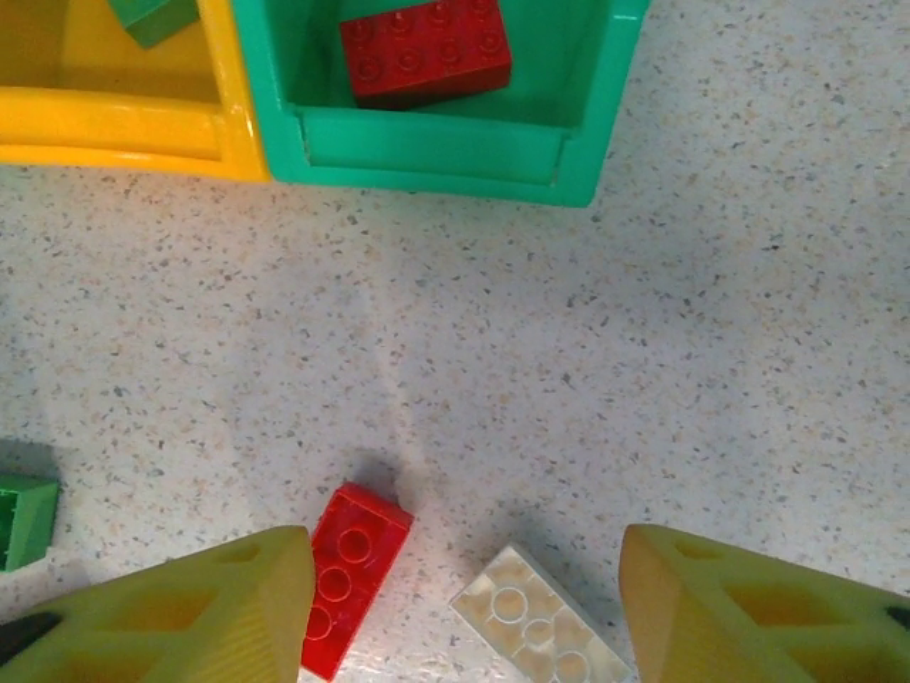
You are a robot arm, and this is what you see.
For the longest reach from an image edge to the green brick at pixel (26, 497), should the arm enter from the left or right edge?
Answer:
right
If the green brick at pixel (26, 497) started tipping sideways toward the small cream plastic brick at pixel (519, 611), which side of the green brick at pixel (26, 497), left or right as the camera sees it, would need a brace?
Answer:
right
